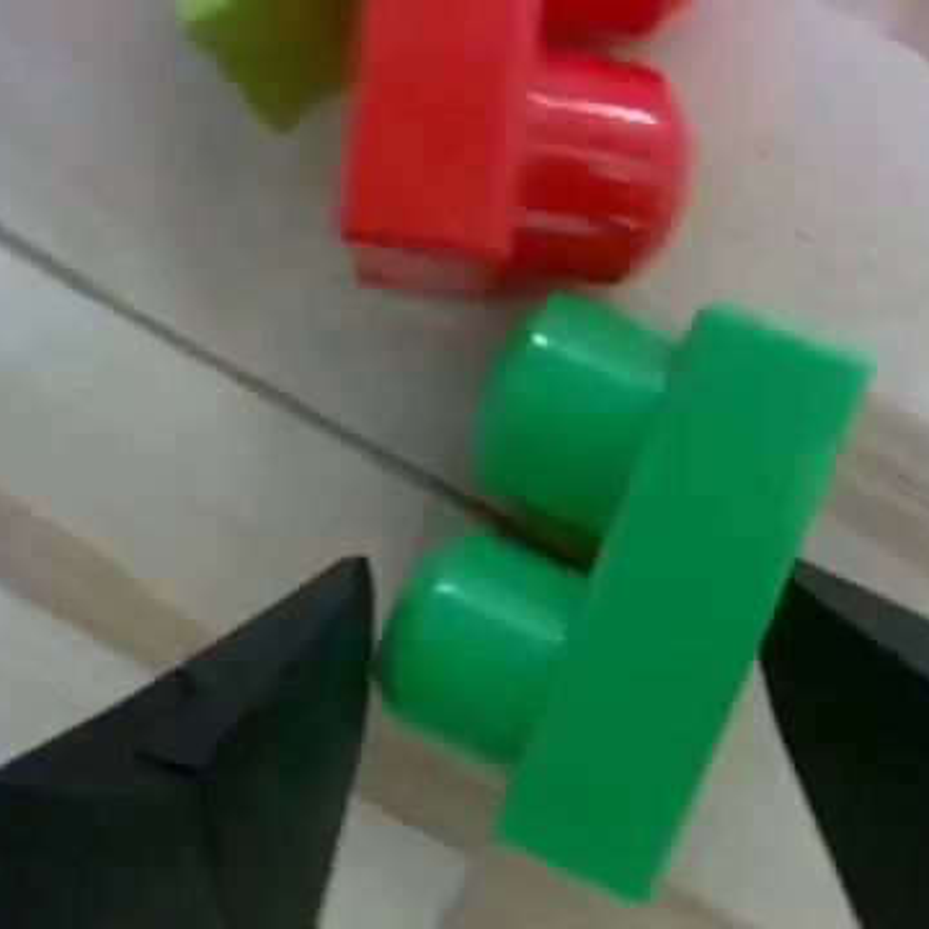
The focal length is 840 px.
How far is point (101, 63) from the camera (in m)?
0.122
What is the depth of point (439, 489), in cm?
12.2
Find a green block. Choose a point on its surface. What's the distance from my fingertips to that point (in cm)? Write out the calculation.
Where the fingertips would meet: at (584, 600), depth ~ 10.9 cm
Green block: at (566, 669), depth ~ 8.8 cm
Forward = object depth - fingertip depth = 8.8 - 10.9 = -2.1 cm
Right of the fingertips ~ -0.4 cm
Down from the fingertips ~ 0.4 cm
Distance = sqrt(forward**2 + right**2 + down**2) = sqrt((-2.1)**2 + (-0.4)**2 + 0.4**2) = 2.2 cm
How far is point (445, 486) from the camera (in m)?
0.122
